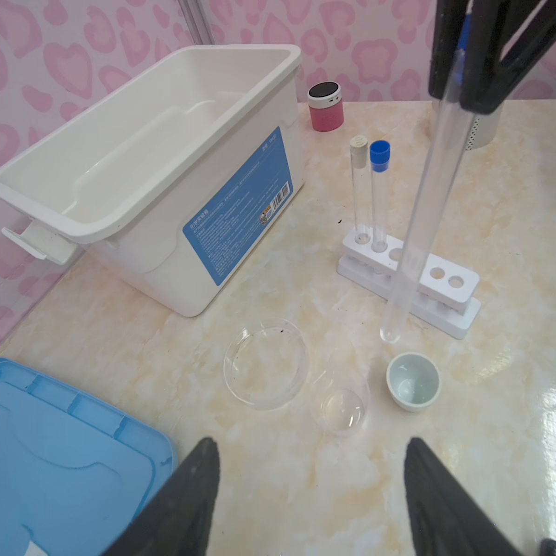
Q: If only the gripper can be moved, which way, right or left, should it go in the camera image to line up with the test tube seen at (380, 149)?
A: Right.
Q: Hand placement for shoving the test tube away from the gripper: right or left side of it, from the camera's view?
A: Left.
